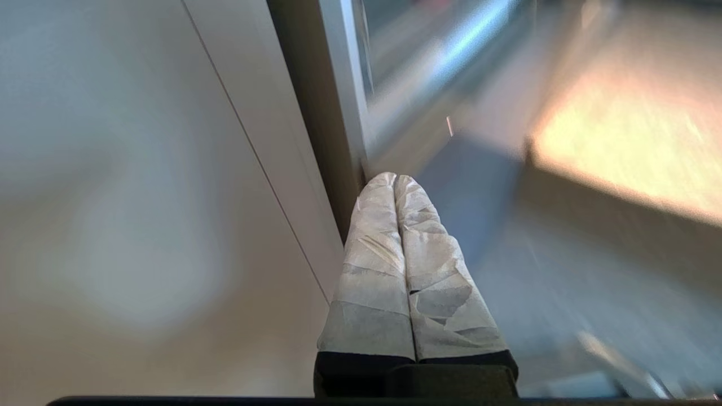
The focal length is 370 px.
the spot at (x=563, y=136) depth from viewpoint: 55.1 in.
